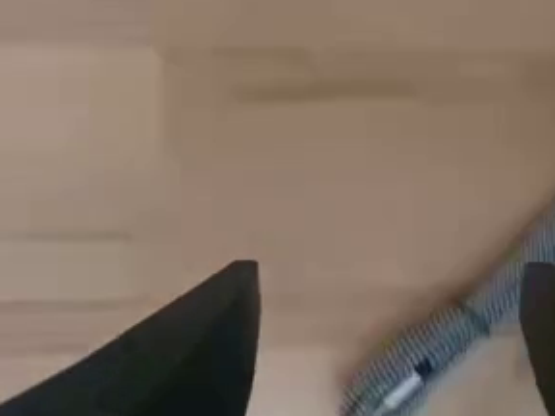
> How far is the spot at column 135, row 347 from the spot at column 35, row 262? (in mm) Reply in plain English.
Going straight from the spot at column 135, row 347 to the spot at column 35, row 262 covers 185mm.
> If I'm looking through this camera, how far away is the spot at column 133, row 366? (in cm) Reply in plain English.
Along the camera's viewing axis, the spot at column 133, row 366 is 6.6cm out.
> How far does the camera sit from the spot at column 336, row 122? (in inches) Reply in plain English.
The camera sees the spot at column 336, row 122 at a depth of 8.8in.
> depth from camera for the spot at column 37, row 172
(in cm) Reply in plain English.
The camera sees the spot at column 37, row 172 at a depth of 22.7cm.
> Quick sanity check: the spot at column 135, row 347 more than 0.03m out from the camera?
yes
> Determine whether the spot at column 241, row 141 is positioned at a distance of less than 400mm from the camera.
yes
